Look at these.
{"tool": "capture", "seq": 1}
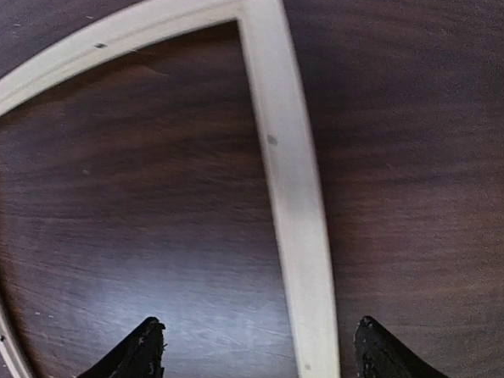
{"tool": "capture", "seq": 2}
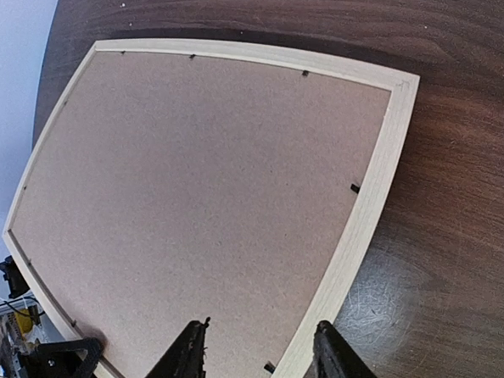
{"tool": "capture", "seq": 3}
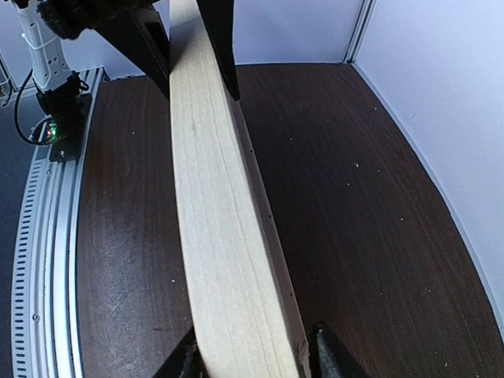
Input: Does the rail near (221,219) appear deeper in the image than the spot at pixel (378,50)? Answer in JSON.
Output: {"answer": false}
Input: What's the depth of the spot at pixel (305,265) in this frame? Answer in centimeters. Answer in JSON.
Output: {"answer_cm": 42.6}
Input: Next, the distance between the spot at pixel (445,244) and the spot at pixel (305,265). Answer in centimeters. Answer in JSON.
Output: {"answer_cm": 29.8}
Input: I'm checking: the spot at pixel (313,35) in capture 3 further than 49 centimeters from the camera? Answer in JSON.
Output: {"answer": true}
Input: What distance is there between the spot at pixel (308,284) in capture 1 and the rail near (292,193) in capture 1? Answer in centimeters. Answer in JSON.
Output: {"answer_cm": 5.0}
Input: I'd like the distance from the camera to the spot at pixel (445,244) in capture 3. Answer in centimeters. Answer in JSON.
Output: {"answer_cm": 46.5}
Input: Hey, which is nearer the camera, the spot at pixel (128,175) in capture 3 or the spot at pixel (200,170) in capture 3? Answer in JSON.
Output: {"answer": "spot at pixel (200,170) in capture 3"}
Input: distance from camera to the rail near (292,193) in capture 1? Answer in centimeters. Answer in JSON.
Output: {"answer_cm": 14.1}
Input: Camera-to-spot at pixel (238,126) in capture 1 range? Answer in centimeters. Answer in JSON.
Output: {"answer_cm": 16.2}
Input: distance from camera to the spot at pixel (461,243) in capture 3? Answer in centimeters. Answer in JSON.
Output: {"answer_cm": 46.8}
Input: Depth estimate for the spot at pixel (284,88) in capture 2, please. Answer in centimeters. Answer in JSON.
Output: {"answer_cm": 22.5}
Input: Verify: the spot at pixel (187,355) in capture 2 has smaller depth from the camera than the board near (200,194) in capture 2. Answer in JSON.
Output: {"answer": true}
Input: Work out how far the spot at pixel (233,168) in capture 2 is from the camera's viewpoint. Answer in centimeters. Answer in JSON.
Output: {"answer_cm": 22.4}
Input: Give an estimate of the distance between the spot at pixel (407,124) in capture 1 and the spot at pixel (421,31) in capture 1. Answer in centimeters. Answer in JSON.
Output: {"answer_cm": 6.3}
